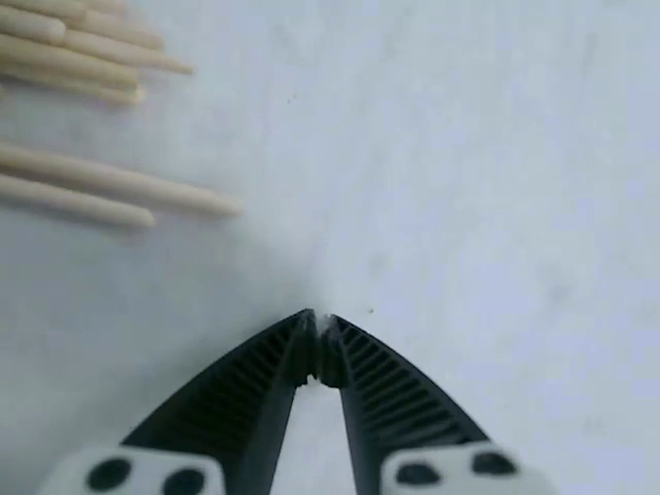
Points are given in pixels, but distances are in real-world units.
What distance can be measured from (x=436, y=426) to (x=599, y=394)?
4.57 inches

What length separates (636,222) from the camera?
0.568 feet

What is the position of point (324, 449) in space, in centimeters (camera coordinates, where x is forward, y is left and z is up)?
(14.8, 0.5, -6.4)

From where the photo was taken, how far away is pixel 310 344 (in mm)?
126

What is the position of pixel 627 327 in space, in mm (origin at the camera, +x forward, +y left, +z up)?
(175, -107, -30)

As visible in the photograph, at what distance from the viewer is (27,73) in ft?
0.413

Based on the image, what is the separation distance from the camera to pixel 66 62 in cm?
12.7

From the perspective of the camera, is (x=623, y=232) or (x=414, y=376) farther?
(x=623, y=232)

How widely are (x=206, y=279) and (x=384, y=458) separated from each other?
8.0cm

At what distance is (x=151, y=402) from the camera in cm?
13.7

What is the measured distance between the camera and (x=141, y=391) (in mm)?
136

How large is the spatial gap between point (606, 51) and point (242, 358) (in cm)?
16.4

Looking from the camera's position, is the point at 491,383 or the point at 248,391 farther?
the point at 491,383

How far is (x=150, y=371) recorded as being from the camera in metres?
0.137

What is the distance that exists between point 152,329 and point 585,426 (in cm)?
15.5

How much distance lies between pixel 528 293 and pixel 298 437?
0.093 m

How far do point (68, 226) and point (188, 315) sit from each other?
0.135ft

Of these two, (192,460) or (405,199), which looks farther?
(405,199)

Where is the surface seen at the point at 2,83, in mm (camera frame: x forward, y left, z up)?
(124, 91, 44)

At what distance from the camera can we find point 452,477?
2.99 inches

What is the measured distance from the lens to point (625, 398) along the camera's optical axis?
17.5 centimetres
